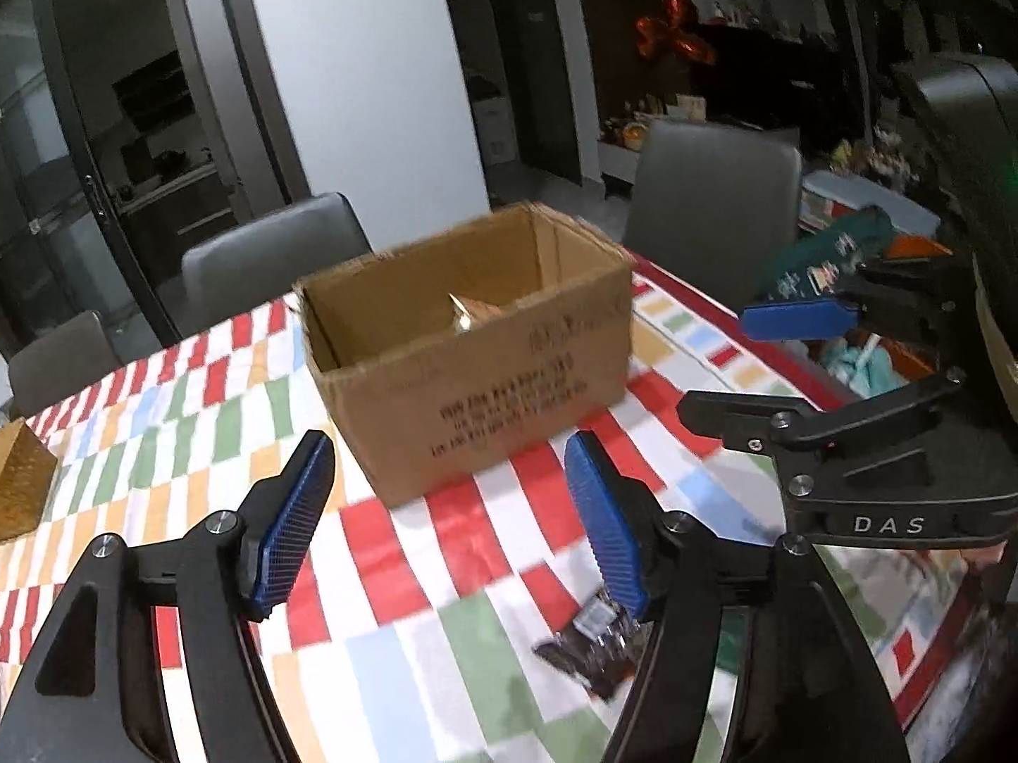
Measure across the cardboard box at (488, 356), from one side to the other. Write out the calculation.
Real size ≈ 19.9 cm
Edge pixels: (436, 235), (527, 445)
Apparent size = √((527 - 436)² + (445 - 235)²) = 229 px
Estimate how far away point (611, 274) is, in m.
0.278
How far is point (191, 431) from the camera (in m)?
0.462
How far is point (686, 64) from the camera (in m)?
2.102
